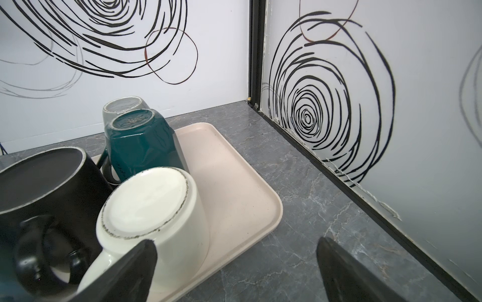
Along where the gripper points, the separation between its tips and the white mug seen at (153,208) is 4.0 cm.
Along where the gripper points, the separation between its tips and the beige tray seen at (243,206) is 10.9 cm.
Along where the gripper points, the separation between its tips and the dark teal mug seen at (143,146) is 9.6 cm.
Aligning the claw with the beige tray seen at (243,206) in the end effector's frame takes 0.9 cm to the right and 7.7 cm down.
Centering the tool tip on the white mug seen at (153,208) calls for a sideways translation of 6.8 cm to the left.
